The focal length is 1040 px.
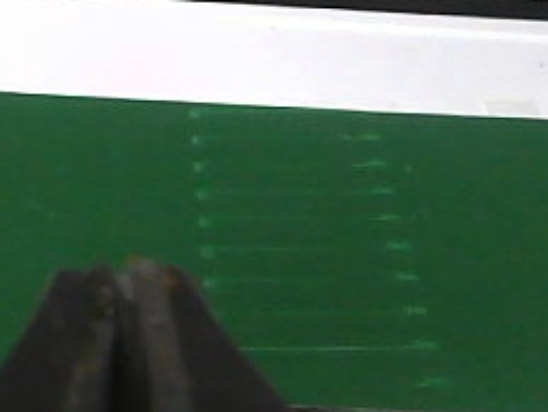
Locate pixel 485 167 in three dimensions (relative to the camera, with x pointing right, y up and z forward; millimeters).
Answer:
(86, 17, 453)

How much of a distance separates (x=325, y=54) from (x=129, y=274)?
494 mm

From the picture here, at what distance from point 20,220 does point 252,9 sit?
27.2cm

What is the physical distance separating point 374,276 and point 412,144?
77 mm

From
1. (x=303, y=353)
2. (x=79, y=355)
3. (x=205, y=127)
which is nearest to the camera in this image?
(x=79, y=355)

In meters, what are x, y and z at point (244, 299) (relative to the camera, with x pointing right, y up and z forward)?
(-0.011, -0.034, 0.384)

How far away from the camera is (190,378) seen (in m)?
0.089

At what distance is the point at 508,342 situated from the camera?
1.291 ft

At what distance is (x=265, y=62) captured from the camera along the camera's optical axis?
58.6 centimetres

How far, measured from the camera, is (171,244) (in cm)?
39.6

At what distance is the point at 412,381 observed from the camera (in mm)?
375

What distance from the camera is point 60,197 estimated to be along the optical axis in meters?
0.401

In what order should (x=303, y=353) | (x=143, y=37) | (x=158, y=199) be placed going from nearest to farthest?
(x=303, y=353) → (x=158, y=199) → (x=143, y=37)

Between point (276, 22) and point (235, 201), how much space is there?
0.226 metres

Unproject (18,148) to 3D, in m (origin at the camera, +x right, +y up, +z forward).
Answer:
(-0.103, 0.023, 0.415)

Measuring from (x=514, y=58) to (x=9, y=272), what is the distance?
36.0cm

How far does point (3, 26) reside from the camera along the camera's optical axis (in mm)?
570

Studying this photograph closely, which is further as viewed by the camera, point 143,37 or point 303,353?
point 143,37

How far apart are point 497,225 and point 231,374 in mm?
353

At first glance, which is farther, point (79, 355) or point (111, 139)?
point (111, 139)

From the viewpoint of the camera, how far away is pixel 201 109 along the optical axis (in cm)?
44.7

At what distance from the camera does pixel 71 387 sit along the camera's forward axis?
8.7 centimetres

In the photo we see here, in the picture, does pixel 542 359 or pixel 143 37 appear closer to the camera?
pixel 542 359
